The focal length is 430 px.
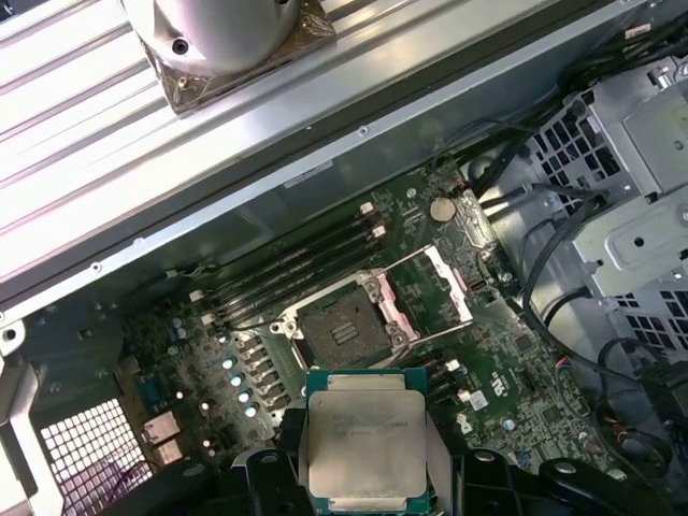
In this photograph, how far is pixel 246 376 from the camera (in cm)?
33.5

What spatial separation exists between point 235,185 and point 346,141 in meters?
0.055

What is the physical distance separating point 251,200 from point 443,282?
19.2 centimetres

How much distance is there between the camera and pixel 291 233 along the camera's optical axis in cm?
34.2

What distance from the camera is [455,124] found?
27.4cm

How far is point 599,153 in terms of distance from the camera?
0.278 metres

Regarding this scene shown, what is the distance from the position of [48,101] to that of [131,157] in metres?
0.094

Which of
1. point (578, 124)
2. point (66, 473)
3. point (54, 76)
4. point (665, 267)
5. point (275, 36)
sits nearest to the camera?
point (66, 473)

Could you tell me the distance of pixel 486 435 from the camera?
328 millimetres

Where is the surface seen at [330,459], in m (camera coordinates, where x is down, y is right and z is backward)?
(0.071, -0.004, -0.153)

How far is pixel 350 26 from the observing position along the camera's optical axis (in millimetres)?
382

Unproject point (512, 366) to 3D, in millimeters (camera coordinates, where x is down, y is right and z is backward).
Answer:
(81, 134, -332)

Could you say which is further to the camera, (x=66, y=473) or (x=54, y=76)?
(x=54, y=76)

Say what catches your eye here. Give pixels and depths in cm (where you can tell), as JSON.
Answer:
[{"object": "green board", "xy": [505, 371], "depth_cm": 33.2}, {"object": "cover", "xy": [448, 283]}]

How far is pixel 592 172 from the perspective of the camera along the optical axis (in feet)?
0.965

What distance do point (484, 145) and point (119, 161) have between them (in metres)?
0.319

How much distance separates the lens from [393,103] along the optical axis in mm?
197

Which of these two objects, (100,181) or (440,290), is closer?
(440,290)
